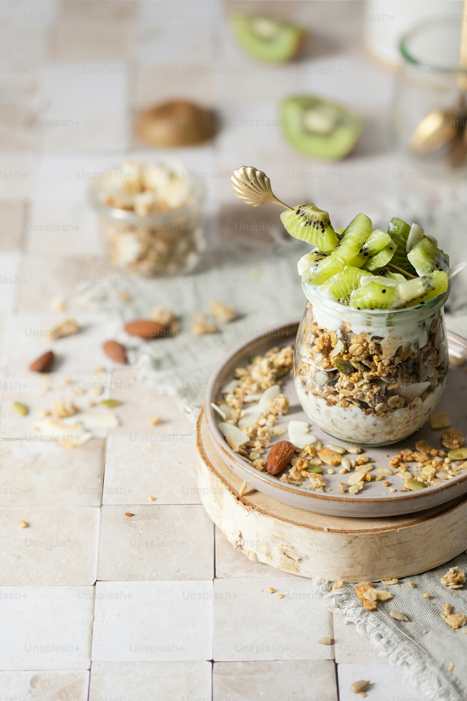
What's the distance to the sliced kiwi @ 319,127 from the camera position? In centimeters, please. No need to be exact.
Maybe 97 centimeters.
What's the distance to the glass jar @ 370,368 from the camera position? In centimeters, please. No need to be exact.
Maybe 57 centimeters.
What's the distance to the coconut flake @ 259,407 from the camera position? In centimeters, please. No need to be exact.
Maybe 64 centimeters.
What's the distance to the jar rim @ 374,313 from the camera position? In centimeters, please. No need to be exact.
Maybe 55 centimeters.
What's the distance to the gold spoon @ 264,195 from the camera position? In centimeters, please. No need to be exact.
Maybe 56 centimeters.
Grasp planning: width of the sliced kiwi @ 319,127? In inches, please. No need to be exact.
I'd estimate 2 inches.
